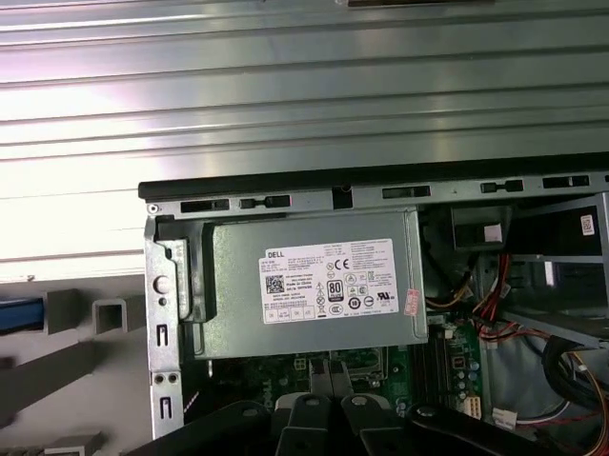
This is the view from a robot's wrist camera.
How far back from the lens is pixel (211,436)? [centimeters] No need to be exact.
Roughly 9 centimeters.
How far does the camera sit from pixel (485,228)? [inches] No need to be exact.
Approximately 9 inches.
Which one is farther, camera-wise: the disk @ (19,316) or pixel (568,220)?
That's the disk @ (19,316).
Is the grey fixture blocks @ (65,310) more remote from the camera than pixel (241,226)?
yes
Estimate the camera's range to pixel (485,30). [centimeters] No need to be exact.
About 40 centimeters from the camera.
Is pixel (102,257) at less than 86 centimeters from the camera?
yes
